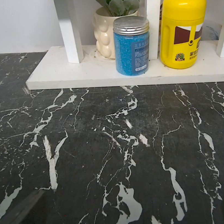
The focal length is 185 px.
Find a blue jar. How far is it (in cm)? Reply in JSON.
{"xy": [132, 49], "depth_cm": 31.3}
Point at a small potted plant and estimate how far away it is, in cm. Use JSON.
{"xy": [119, 0], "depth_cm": 34.3}
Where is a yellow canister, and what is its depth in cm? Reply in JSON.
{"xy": [182, 29], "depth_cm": 30.8}
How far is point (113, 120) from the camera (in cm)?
28.0
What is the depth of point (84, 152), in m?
0.236
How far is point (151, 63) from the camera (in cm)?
37.9
